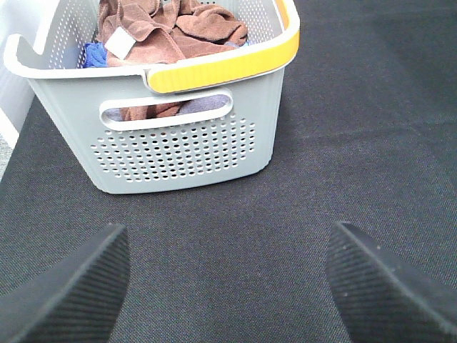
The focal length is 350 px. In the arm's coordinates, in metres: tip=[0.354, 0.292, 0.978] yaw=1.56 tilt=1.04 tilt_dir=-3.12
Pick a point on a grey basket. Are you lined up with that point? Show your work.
Grey basket: pixel (178, 151)
Spot straight below the gripper: below the image
Gap right in the image ≈ -0.056 m
Gap up in the image ≈ 0.188 m
Image right, in the arm's axes = (cos(yaw), sin(yaw)) = (cos(1.56), sin(1.56)) = (0.011, 1.000)
Image up, in the arm's axes = (-sin(yaw), cos(yaw)) = (-1.000, 0.011)
Move = gap right * image right + gap up * image up = -0.056 * (0.011, 1.000) + 0.188 * (-1.000, 0.011) = (-0.189, -0.054) m
New position = tip + move = (0.354, 0.292) + (-0.189, -0.054) = (0.165, 0.238) m
Distance to move = sqrt((-0.189)^2 + (-0.054)^2) = 0.197 m
Lined up (within 0.02 m)? 0.197 >= 0.02, so no
